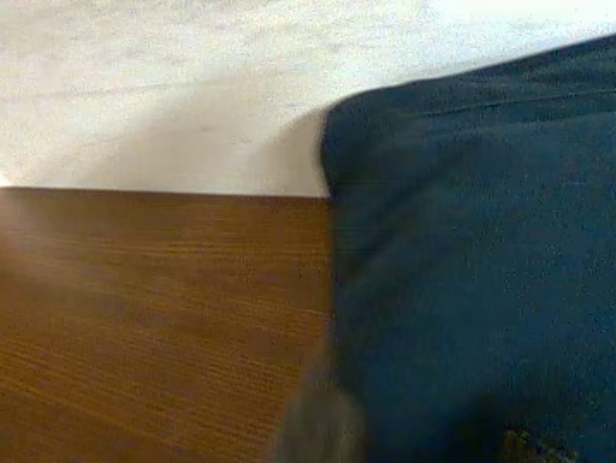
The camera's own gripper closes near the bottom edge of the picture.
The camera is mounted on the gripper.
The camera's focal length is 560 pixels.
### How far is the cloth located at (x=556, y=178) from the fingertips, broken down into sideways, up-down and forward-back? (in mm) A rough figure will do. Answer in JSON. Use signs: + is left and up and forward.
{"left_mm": -88, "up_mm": 27, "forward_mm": 73}

